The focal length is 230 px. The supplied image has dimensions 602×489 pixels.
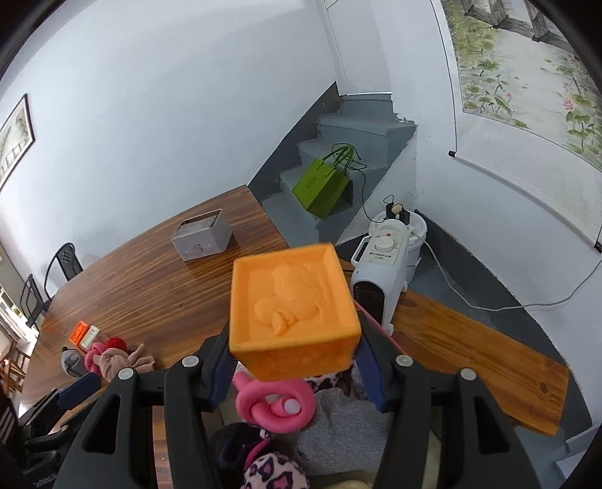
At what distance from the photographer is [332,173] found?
103.2cm

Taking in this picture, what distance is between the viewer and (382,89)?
111.7 cm

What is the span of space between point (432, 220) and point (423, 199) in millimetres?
136

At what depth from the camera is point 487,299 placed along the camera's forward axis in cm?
83.0

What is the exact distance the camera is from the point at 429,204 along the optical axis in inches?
44.60

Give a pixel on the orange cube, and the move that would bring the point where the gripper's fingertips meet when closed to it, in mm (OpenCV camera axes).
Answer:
(291, 312), offset (-3, -13, -34)

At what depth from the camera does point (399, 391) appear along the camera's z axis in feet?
0.206

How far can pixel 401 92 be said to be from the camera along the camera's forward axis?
3.021 ft

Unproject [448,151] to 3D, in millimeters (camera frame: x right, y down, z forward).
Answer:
(708, -487, 817)

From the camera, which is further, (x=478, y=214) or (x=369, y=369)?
(x=478, y=214)

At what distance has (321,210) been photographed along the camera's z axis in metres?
1.123

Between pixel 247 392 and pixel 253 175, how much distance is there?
1.879 meters

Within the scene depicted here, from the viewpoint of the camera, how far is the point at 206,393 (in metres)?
0.064

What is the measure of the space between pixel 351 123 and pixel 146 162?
1571 mm

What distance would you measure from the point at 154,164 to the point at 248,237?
5.352 feet

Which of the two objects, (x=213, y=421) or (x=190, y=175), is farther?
(x=190, y=175)

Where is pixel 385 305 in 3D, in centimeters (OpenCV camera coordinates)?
(18.2, 9.9, 43.6)

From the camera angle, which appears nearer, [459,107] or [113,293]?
[113,293]
